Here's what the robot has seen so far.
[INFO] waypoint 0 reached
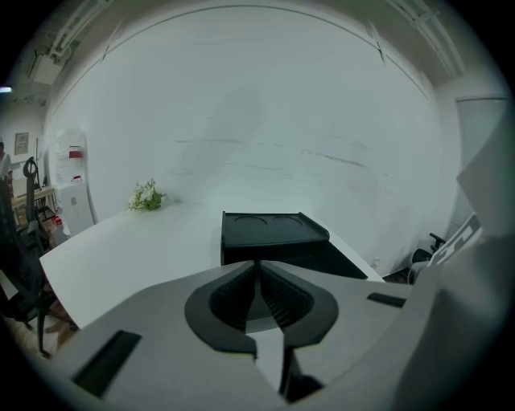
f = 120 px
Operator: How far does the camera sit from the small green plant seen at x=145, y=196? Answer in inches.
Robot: 15 inches
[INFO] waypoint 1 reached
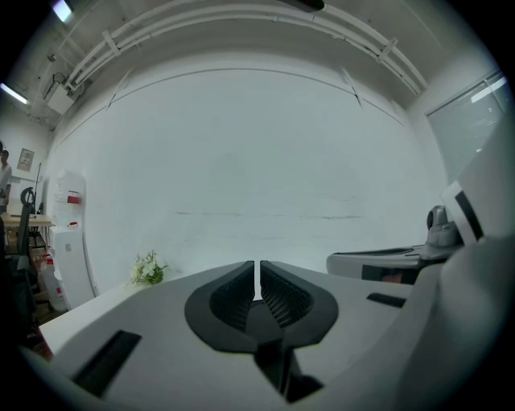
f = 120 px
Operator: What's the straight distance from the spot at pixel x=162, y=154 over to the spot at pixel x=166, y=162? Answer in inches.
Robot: 3 inches
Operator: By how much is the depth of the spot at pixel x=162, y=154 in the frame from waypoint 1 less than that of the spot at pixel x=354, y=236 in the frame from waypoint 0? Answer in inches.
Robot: 5 inches
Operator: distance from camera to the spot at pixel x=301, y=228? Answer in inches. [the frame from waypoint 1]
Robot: 21 inches
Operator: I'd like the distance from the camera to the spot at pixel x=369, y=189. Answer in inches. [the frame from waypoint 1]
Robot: 23 inches
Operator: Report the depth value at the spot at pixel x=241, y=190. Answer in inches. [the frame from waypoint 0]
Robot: 22 inches
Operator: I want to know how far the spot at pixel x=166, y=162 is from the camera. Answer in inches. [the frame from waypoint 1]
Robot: 21 inches
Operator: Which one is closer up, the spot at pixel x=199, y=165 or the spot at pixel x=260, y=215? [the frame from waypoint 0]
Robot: the spot at pixel x=260, y=215
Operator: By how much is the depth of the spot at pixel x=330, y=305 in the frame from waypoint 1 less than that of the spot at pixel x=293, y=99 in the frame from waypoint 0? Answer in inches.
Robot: 15 inches
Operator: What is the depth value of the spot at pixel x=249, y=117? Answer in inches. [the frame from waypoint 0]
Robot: 18 inches
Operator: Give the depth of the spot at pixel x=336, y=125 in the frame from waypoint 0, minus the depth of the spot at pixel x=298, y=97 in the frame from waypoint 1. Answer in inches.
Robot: -6 inches
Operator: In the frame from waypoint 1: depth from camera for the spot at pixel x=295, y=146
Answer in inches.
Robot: 23 inches
